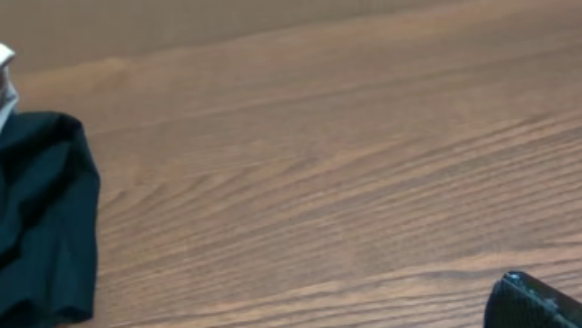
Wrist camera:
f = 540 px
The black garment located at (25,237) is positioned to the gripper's left.
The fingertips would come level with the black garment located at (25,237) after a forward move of 7.5in.
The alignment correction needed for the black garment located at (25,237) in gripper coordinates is 5.2in left and 6.0in down.
